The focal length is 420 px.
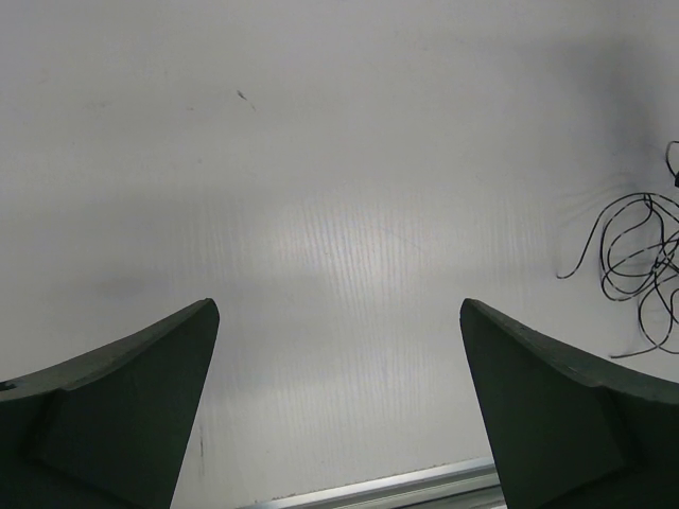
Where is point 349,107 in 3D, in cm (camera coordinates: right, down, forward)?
(1.4, -10.8, 28.1)

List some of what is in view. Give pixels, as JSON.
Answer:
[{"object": "cables", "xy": [639, 264]}]

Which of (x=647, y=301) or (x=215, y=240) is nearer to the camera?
(x=215, y=240)

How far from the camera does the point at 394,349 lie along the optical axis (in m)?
0.293

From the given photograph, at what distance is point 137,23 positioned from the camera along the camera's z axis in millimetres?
255

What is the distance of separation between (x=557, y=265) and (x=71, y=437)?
33.4 centimetres

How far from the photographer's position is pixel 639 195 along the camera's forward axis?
331mm

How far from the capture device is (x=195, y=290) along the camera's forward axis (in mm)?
265

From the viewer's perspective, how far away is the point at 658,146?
333 mm

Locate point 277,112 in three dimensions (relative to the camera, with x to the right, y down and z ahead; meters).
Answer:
(-0.035, -0.101, 0.272)

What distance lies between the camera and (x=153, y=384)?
0.332ft

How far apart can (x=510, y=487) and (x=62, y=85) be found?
0.302 m

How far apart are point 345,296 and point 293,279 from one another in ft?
0.124

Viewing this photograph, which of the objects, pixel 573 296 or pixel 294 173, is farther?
pixel 573 296

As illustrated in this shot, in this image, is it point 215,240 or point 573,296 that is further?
point 573,296

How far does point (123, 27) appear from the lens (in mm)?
254

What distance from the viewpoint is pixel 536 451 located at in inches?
3.55

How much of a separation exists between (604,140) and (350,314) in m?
0.250
